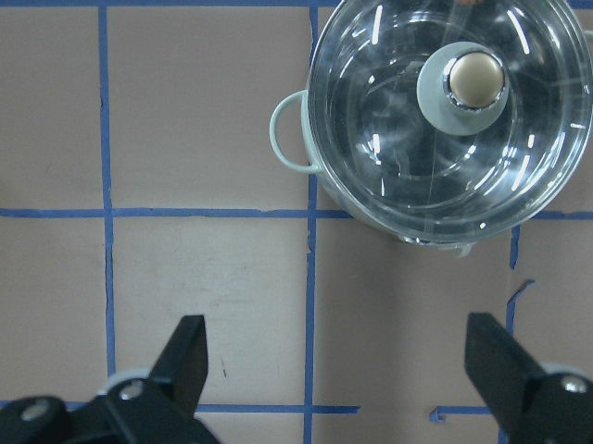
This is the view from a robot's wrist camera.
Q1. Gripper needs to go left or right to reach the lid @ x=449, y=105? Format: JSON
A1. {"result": "right"}

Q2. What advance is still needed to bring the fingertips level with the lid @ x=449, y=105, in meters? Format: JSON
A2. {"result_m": 0.176}

